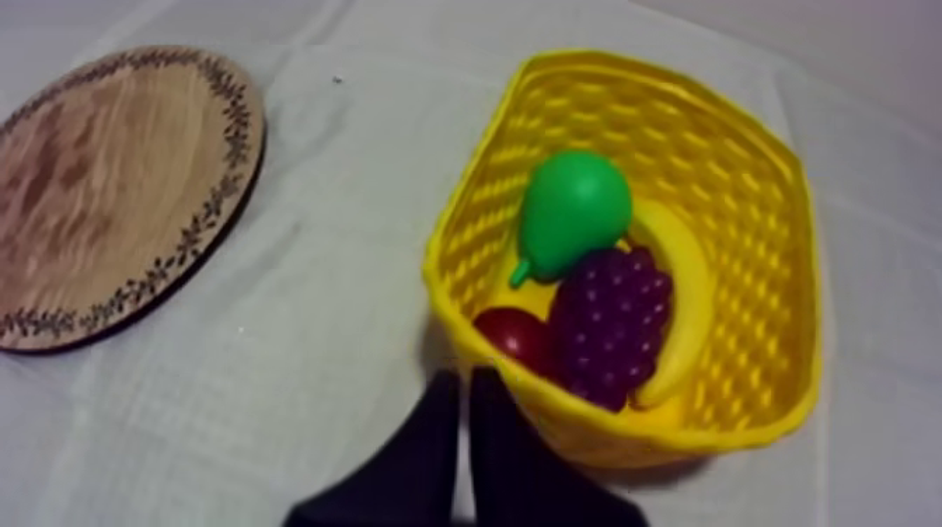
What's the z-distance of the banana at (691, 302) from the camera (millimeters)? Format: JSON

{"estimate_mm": 305}

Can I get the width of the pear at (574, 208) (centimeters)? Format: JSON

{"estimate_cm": 6.1}

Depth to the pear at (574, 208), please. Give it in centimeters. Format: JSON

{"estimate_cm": 29.0}

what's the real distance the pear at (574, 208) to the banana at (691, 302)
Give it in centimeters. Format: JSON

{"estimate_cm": 9.1}

